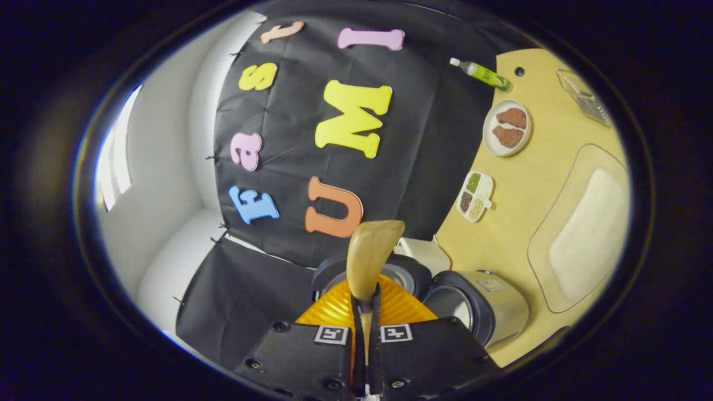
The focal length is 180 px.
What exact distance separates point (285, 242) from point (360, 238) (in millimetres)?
1016

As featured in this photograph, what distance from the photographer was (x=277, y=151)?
789mm

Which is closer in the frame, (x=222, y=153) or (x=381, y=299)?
(x=381, y=299)

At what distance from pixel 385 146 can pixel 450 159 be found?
28.0cm

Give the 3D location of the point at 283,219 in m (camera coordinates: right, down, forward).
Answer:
(-0.413, 0.095, 0.935)

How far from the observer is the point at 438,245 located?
0.683 metres

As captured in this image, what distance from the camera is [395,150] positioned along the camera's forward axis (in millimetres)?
696

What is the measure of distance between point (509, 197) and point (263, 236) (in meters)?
1.211

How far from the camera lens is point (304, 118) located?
705 millimetres

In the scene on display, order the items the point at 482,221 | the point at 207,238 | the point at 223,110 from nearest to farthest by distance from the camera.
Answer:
the point at 482,221 < the point at 223,110 < the point at 207,238

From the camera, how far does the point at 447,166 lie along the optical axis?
67.1 centimetres

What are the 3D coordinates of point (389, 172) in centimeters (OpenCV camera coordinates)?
(13.0, -15.0, 73.8)

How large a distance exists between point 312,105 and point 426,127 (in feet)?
1.667

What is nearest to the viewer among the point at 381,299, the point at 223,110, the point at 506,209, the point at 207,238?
the point at 381,299

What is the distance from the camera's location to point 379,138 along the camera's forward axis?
692 mm

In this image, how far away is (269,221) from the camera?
3.145 feet

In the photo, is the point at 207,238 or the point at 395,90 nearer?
the point at 395,90

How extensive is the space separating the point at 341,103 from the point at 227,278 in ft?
4.125

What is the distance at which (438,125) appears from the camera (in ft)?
2.002

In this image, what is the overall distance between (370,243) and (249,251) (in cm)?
121.1

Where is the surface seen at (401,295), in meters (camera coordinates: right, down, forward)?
(0.027, 0.064, 0.096)

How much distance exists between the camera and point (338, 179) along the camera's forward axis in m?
0.798

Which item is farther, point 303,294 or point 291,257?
point 291,257
